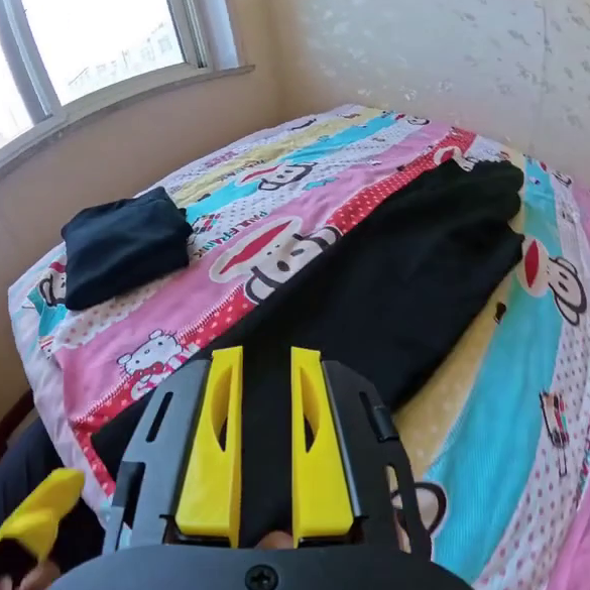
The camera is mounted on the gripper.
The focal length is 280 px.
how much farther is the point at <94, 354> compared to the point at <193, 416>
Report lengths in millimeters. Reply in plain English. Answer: Depth difference is 242 millimetres.
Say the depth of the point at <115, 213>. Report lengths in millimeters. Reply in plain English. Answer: The camera is 505 millimetres from the point at <115, 213>.
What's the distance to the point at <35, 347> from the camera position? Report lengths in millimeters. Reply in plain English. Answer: 339 millimetres.
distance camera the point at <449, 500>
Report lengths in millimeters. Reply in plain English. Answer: Approximately 184 millimetres.
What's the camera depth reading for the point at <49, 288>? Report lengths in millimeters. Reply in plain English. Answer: Its depth is about 401 millimetres.
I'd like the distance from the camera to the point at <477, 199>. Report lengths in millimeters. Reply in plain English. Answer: 465 millimetres from the camera.
